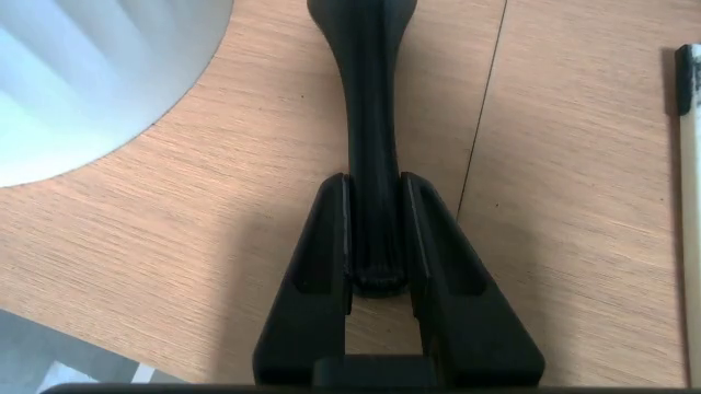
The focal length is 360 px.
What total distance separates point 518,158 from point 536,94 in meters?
0.031

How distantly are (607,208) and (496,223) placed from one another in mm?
38

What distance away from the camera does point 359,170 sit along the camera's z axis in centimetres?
12.1

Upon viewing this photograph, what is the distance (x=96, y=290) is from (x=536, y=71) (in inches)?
7.24

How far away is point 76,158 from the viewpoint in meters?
0.136

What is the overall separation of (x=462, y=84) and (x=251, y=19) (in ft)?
0.318

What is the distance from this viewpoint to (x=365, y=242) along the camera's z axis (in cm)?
11.4

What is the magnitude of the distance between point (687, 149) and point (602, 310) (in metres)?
0.065

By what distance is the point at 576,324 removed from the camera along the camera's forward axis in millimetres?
109

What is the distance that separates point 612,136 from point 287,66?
5.08 inches

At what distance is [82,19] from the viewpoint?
11.3 cm

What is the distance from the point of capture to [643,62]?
0.469 ft

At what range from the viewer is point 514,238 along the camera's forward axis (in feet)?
0.394

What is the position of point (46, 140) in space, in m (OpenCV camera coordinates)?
(-0.109, -0.020, 0.128)

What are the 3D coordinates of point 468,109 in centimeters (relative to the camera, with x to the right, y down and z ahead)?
(4.7, -3.4, 14.0)

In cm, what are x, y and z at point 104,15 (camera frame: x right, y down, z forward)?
(-8.1, -6.0, 11.7)

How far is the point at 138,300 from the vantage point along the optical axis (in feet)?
0.385

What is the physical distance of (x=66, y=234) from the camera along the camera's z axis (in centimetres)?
12.6
